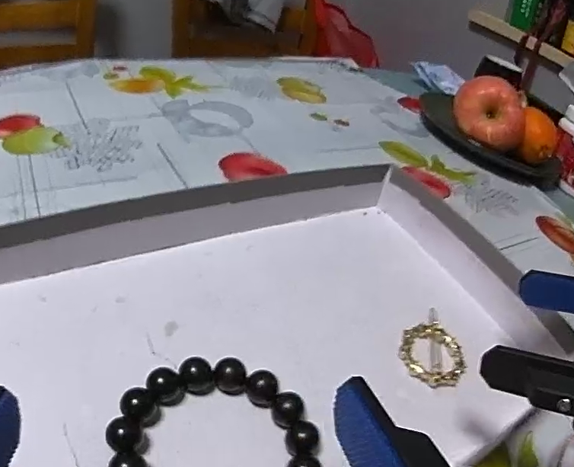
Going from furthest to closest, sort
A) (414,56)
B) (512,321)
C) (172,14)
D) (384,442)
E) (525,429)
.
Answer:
(414,56)
(172,14)
(512,321)
(525,429)
(384,442)

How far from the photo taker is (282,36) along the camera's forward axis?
1.228 meters

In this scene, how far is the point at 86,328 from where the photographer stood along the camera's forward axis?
0.679 feet

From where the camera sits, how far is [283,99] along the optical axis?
532mm

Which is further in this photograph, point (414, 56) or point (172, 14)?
point (414, 56)

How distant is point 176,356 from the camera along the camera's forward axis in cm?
20.8

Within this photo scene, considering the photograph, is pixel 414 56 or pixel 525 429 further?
pixel 414 56

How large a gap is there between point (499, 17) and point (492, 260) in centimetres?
99.1

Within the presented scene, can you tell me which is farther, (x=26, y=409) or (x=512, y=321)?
(x=512, y=321)

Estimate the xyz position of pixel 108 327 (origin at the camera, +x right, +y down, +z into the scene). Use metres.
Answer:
(-0.085, 0.045, 0.211)

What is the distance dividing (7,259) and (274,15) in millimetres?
1129

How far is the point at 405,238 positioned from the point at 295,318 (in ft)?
0.416

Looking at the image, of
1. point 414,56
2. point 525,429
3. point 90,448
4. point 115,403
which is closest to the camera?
point 90,448

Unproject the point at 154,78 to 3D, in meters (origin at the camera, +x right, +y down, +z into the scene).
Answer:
(-0.148, -0.186, 0.516)

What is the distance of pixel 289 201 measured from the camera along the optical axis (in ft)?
1.001

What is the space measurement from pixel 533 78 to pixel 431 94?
54.7cm

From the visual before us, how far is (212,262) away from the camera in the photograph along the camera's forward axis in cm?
26.7

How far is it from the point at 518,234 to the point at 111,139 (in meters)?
0.374

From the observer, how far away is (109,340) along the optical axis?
205mm

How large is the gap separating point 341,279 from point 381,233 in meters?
0.066

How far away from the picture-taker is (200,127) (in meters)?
0.422

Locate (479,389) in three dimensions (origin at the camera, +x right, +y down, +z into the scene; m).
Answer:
(0.111, 0.082, 0.234)

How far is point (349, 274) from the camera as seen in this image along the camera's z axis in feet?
0.939
